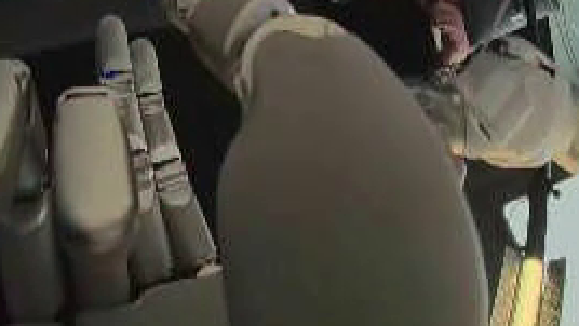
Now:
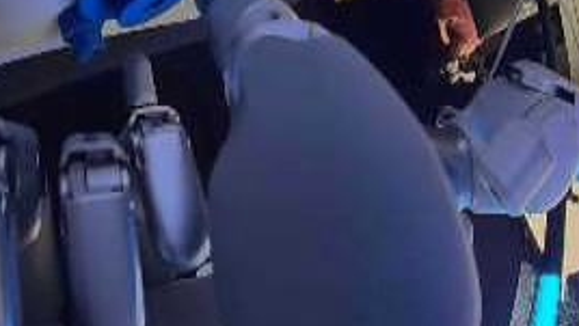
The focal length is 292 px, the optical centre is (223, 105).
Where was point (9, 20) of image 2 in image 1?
out of view
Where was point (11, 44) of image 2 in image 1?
out of view
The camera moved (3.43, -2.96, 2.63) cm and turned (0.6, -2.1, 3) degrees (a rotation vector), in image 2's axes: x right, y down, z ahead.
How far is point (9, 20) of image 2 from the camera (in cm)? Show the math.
Same point in image 1: out of view, so can't triangulate
Estimated depth ≈ 10.2 cm
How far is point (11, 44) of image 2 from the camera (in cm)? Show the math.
Same point in image 1: out of view, so can't triangulate
Estimated depth ≈ 12.0 cm
